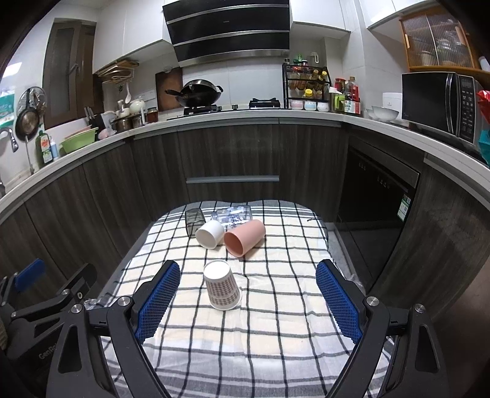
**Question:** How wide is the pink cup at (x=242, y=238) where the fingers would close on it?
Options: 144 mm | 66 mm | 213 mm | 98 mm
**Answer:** 66 mm

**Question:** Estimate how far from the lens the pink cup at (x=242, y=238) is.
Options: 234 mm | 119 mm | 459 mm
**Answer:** 459 mm

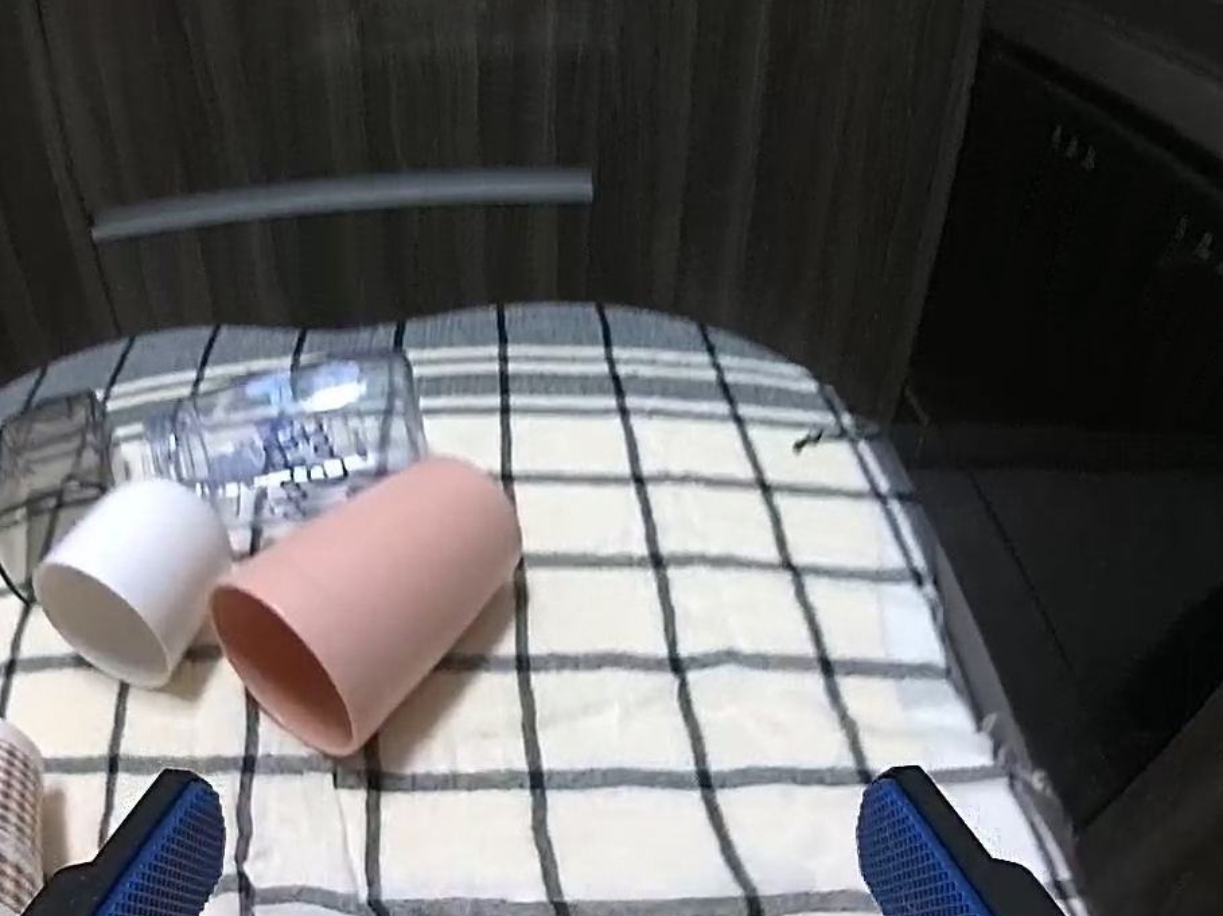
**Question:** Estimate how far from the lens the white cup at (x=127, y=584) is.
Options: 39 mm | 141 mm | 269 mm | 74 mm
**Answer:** 269 mm

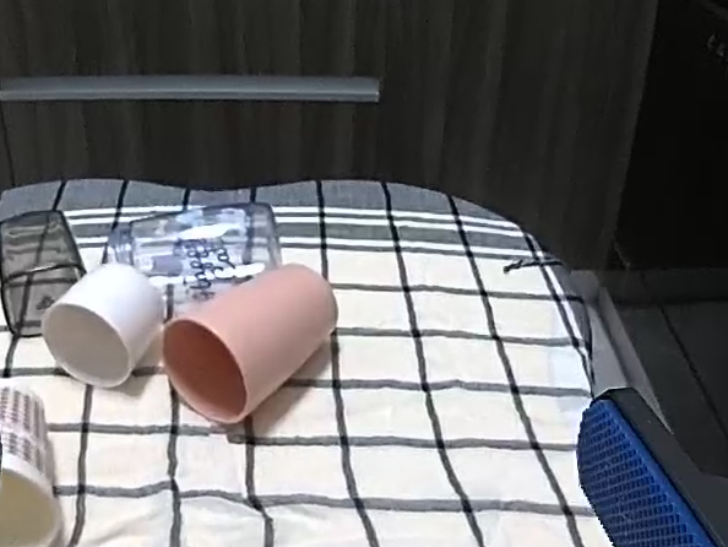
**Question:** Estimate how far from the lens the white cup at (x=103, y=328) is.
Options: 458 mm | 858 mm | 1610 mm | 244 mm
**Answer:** 458 mm

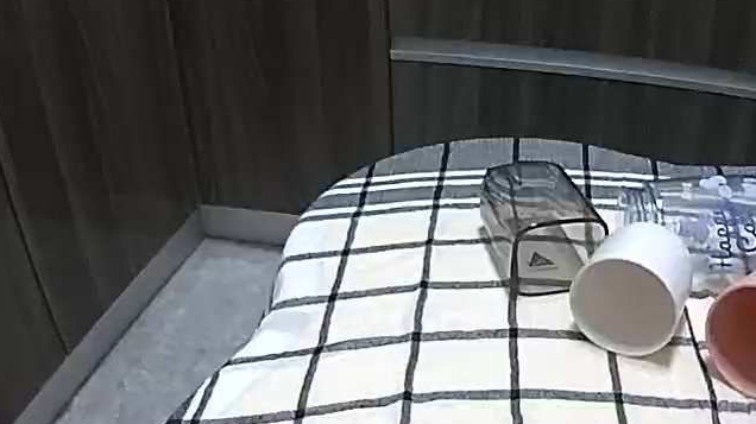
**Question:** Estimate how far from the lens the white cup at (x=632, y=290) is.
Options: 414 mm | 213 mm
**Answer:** 414 mm

